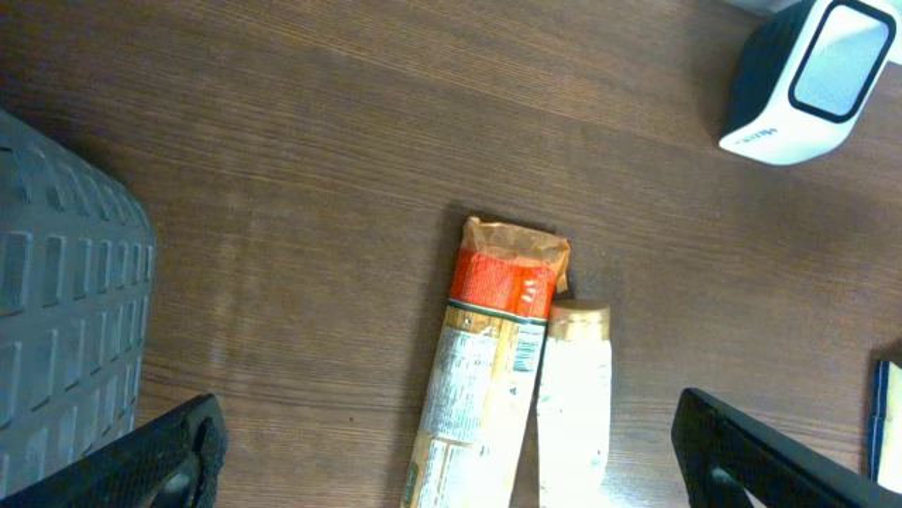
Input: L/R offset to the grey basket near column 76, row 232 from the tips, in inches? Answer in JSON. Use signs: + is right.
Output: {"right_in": -6.1}
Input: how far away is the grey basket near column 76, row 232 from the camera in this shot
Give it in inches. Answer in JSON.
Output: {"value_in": 7.4}
